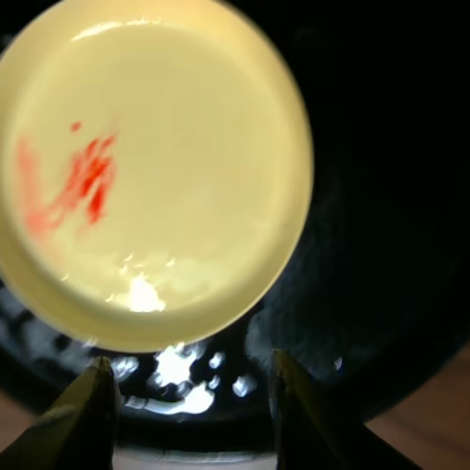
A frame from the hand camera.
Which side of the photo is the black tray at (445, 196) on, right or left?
right

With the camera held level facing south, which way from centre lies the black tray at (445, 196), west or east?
west

